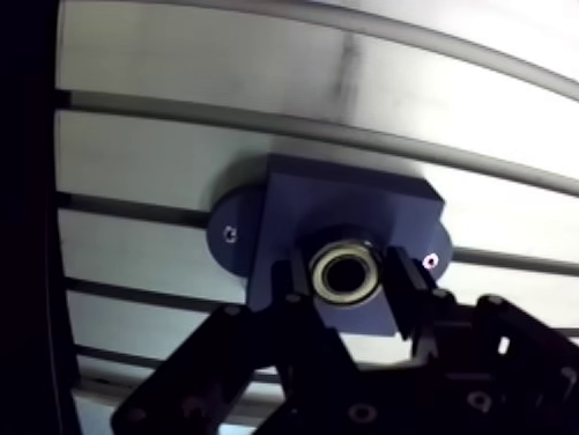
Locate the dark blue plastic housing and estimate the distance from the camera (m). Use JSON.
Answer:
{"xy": [348, 203], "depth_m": 0.179}

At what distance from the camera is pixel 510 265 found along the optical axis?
23.1 cm

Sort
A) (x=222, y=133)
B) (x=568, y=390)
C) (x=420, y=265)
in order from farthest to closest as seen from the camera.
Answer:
(x=222, y=133) → (x=420, y=265) → (x=568, y=390)

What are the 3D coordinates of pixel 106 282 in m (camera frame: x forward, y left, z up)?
(0.218, 0.096, -0.034)

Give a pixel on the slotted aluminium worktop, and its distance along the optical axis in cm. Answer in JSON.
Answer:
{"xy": [474, 126], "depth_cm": 19.1}

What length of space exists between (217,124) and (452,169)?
0.362 ft

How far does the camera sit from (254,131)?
189 millimetres

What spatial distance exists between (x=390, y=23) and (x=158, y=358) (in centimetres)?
21.5

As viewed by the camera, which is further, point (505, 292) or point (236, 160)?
point (505, 292)

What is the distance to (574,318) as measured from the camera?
0.253 metres

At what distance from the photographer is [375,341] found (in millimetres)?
246

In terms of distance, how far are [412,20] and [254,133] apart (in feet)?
0.275

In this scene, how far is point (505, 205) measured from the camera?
8.29 inches

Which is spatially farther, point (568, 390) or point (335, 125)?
point (335, 125)

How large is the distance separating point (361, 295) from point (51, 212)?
0.149m

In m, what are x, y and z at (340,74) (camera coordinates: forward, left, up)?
(0.178, -0.022, 0.059)

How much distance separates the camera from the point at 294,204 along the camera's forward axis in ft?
0.582

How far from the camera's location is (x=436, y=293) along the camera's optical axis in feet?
0.452

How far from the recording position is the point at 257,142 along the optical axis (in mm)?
190
